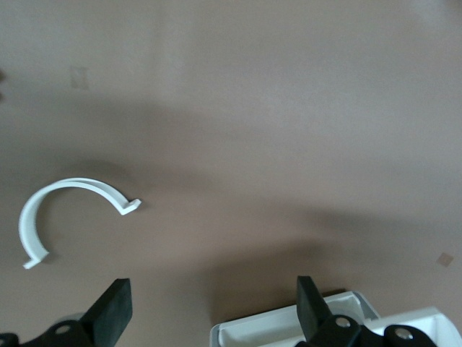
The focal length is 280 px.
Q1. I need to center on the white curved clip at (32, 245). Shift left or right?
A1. Easy: left.

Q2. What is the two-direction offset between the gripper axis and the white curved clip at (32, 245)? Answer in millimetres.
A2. Move 294mm left and 64mm down.

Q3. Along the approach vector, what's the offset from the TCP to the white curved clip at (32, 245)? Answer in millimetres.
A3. Something like 251mm.

